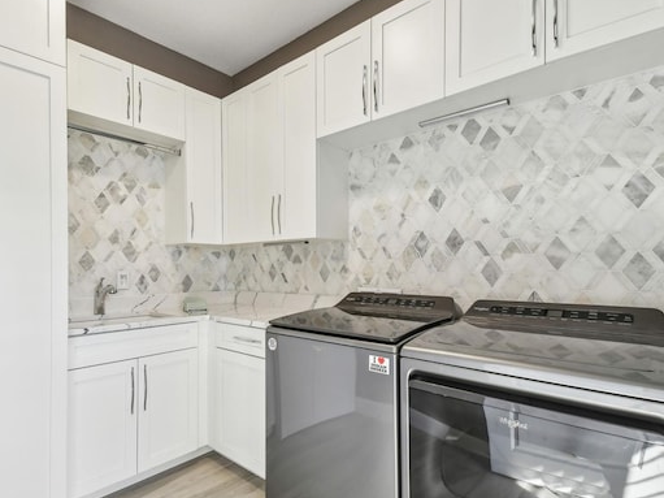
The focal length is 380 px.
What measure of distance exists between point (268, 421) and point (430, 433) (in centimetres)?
82

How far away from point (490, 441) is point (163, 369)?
1.77m

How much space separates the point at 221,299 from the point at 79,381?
4.32ft

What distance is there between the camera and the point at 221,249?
3093mm

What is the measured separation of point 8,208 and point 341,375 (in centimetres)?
149

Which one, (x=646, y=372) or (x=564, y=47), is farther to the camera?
(x=564, y=47)

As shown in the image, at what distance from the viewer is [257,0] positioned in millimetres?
2160

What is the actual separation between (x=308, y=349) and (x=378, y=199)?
1035mm

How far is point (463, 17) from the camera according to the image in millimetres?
1637

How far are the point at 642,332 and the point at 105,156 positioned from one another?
9.43ft

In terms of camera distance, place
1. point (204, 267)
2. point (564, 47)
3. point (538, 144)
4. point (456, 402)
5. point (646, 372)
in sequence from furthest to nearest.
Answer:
point (204, 267)
point (538, 144)
point (564, 47)
point (456, 402)
point (646, 372)

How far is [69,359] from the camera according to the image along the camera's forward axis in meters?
1.77

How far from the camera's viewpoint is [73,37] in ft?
7.00

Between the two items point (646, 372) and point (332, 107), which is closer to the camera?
point (646, 372)

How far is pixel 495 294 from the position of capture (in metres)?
1.83

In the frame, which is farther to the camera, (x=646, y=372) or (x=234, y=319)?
(x=234, y=319)

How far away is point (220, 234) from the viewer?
8.88 ft

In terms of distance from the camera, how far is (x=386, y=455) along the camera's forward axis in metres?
1.36

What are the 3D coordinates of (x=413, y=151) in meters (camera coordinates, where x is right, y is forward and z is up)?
(0.44, 2.14, 0.53)

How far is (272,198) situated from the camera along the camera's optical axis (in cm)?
239

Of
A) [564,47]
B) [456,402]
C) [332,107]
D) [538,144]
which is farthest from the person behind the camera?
[332,107]

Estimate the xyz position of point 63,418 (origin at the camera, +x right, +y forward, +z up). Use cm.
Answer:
(-118, 159, -74)

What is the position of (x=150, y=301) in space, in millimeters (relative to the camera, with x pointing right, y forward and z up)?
(-1280, 2608, -365)
